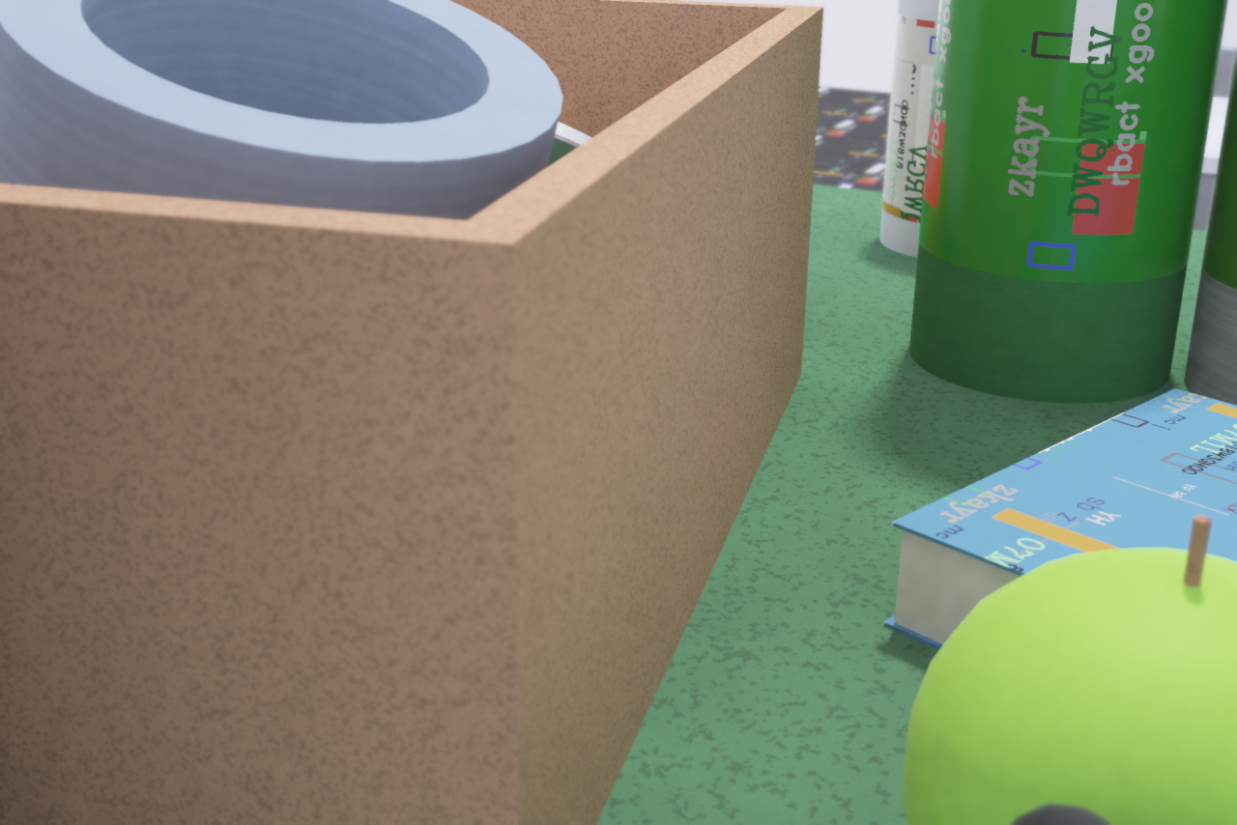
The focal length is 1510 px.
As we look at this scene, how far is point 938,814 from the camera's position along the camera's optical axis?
0.22 m

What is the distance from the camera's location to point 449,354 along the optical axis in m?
0.20

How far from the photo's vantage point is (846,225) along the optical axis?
27.61 inches

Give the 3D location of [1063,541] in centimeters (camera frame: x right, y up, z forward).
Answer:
(9.7, -2.8, 33.0)

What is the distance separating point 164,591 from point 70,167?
2.99 inches

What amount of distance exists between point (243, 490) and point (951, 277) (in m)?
0.33

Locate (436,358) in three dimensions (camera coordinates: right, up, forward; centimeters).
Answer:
(-2.4, 0.7, 20.2)

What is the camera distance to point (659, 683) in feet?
1.05

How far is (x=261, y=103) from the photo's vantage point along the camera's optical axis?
13.05 inches

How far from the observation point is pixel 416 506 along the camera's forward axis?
0.691 feet

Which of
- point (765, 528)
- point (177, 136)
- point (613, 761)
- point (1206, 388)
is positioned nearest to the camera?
point (177, 136)

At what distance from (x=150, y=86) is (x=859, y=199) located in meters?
0.54

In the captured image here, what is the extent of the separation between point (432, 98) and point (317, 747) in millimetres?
148

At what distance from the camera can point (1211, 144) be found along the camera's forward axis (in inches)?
68.73

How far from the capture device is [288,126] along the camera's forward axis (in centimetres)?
25.1

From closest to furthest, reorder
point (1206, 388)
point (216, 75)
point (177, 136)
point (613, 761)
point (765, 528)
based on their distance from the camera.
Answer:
point (177, 136)
point (613, 761)
point (216, 75)
point (765, 528)
point (1206, 388)

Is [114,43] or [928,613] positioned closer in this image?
[114,43]

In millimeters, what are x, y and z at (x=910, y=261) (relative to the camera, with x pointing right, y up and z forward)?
(125, 64, 644)

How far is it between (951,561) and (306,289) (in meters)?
0.18

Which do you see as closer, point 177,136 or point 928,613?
point 177,136

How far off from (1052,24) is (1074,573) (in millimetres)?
269

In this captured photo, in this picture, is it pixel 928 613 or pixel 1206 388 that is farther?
pixel 1206 388

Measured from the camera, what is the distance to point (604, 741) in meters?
0.28
